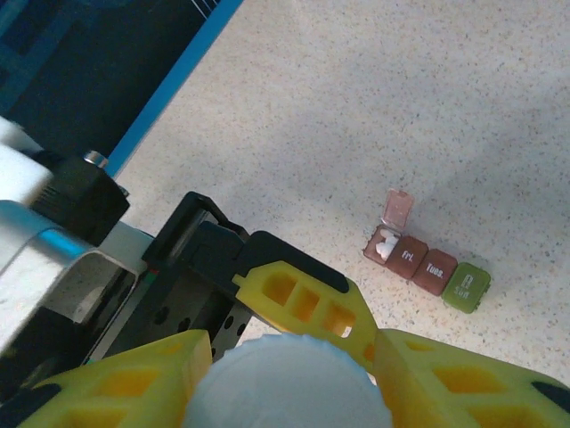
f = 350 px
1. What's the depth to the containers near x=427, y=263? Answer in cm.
Approx. 32.9 centimetres.
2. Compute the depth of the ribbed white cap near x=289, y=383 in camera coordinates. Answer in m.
Approx. 0.065 metres.
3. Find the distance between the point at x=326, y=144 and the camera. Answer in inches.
Approx. 18.0 inches.
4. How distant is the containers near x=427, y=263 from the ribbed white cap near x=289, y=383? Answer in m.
Approx. 0.296 metres.
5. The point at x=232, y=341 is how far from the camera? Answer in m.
Approx. 0.168 metres.
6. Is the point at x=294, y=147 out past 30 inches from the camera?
No.
